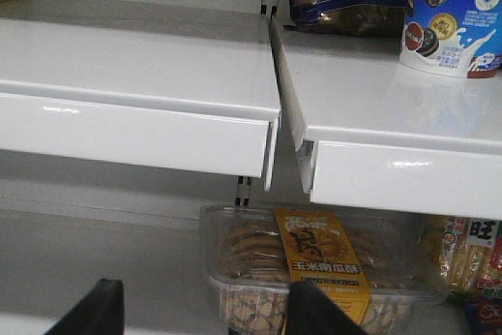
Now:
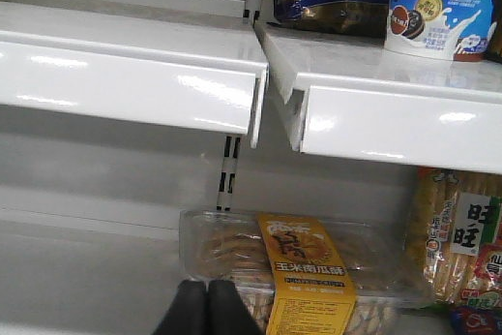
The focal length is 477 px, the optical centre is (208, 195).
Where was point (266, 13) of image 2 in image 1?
[283, 11]
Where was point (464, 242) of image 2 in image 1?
[480, 234]
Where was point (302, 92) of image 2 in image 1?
[312, 142]
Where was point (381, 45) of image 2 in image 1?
[396, 58]
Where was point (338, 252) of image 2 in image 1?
[353, 248]
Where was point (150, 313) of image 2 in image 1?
[173, 305]
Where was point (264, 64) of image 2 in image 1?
[277, 109]
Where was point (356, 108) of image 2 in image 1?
[363, 161]
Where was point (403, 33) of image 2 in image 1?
[418, 50]
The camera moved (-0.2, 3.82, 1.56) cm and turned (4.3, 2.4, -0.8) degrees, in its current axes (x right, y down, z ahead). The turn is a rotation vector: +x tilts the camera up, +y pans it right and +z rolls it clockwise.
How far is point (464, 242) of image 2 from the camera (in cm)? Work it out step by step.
Same point in image 1: (480, 234)
Lens distortion: small
Without the rotation = (480, 234) rotated by (-4.3, -2.4, 0.8) degrees = (456, 273)
Disparity in y = 273 - 242 = 31 px
Pixels from centre = 273 - 195 = 78 px
Depth = (focal length · move down - pixels from centre · move ahead) / disparity = (477 · 3.82 - 78 · 1.56) / 31 = (1822.14 - 121.68) / 31 = 1700.46 / 31 = 54.9 cm
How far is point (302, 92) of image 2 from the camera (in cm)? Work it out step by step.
Same point in image 1: (312, 142)
Lens distortion: small
Without the rotation = (312, 142) rotated by (-4.3, -2.4, 0.8) degrees = (291, 180)
Disparity in y = 180 - 92 = 88 px
Pixels from centre = 180 - 195 = -15 px
Depth = (focal length · move down - pixels from centre · move ahead) / disparity = (477 · 3.82 - (-15) · 1.56) / 88 = (1822.14 - (-23.4)) / 88 = 1845.54 / 88 = 21.0 cm
